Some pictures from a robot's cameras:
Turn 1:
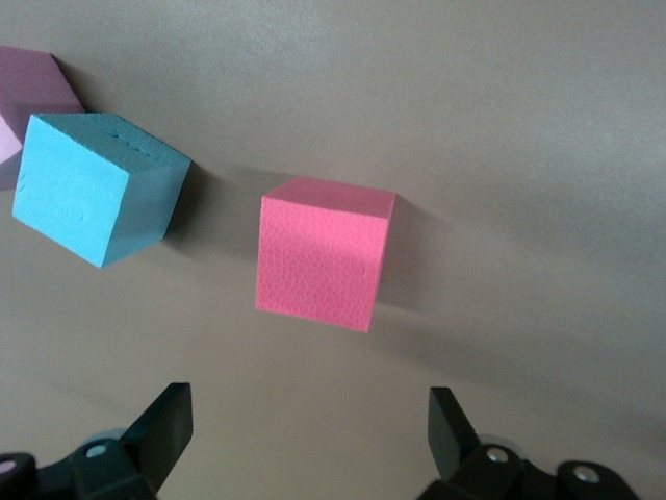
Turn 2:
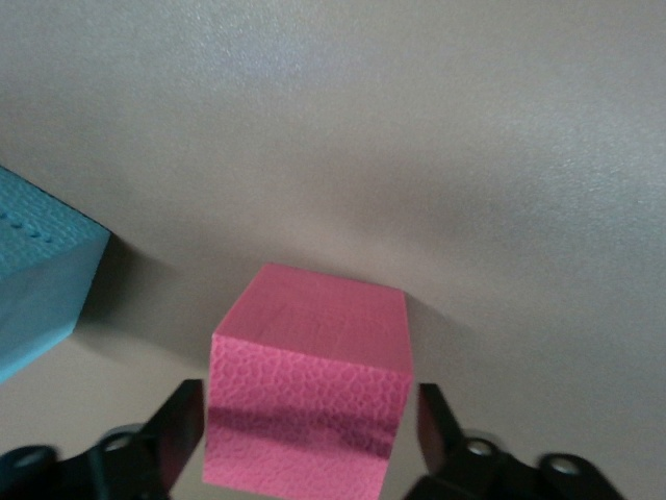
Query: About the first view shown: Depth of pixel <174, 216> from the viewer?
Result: 26.7cm or so.
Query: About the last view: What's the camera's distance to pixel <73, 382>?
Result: Roughly 20.4cm.
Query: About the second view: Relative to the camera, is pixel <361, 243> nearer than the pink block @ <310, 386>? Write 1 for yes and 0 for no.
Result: 0
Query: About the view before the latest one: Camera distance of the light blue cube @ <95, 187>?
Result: Maybe 20.5cm.
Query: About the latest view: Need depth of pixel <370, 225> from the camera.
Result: It's about 16.3cm away.
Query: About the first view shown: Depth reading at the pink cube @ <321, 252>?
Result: It's 19.4cm away.
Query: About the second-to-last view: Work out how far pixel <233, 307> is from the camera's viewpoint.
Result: Pixel <233, 307> sits about 28.3cm away.
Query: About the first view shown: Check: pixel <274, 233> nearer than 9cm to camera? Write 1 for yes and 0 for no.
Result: 0
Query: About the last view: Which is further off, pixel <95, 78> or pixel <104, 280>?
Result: Pixel <104, 280> is further.
